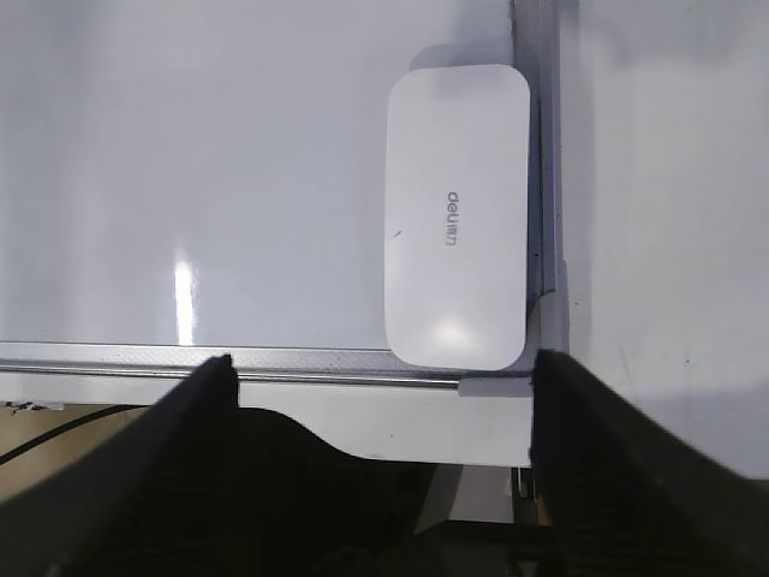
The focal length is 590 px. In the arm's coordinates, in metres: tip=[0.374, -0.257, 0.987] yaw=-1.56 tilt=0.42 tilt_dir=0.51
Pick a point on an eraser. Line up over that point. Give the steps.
Eraser: pixel (459, 216)
Where the gripper would land: (445, 298)
Offset right in the image ≈ 0.006 m
Offset up in the image ≈ 0.039 m
Image right, in the arm's axes = (cos(yaw), sin(yaw)) = (cos(-1.56), sin(-1.56)) = (0.011, -1.000)
Image up, in the arm's axes = (-sin(yaw), cos(yaw)) = (1.000, 0.011)
Move = offset right · image right + offset up · image up = 0.006 · (0.011, -1.000) + 0.039 · (1.000, 0.011) = (0.039, -0.006) m
New position = tip + move = (0.374, -0.257) + (0.039, -0.006) = (0.413, -0.263) m
Length of the move = √(0.039² + (-0.006)²) = 0.039 m
Already lined up (within 0.02 m)? 0.039 ≥ 0.02, so no
